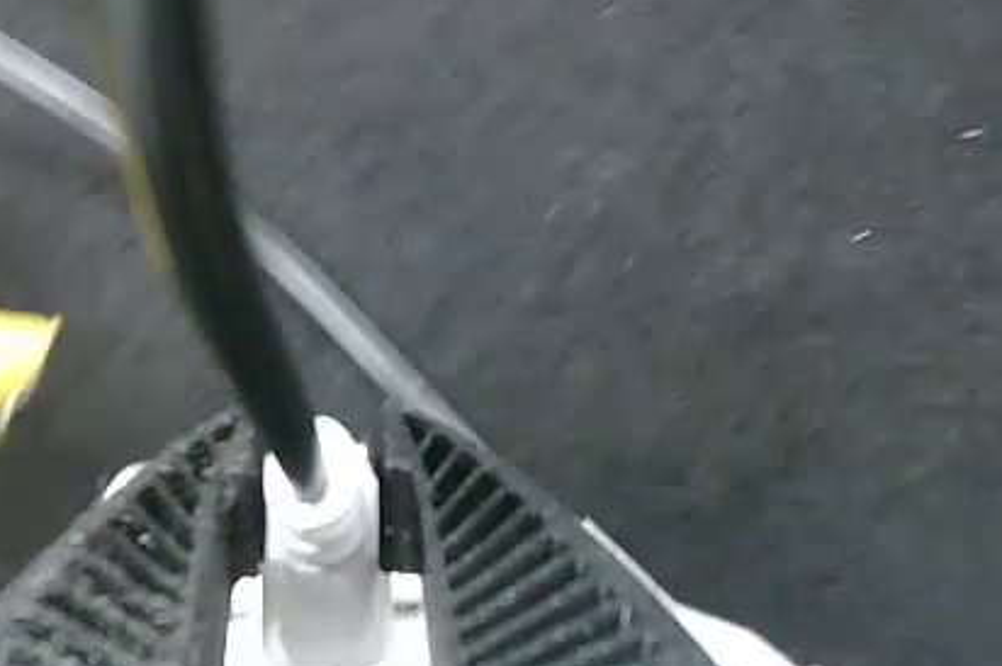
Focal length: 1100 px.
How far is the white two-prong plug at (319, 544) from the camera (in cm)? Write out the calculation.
True size ≈ 1.3 cm
Edge pixels: (265, 546), (377, 542)
Size in the image = √((377 − 265)² + (546 − 542)²) = 112 px
Distance = focal length × true size ÷ size in the image = 1100 × 1.3 ÷ 112 = 12.8 cm
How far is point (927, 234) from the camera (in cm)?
16.7
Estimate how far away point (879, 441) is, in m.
0.16
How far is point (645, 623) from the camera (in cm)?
9.4
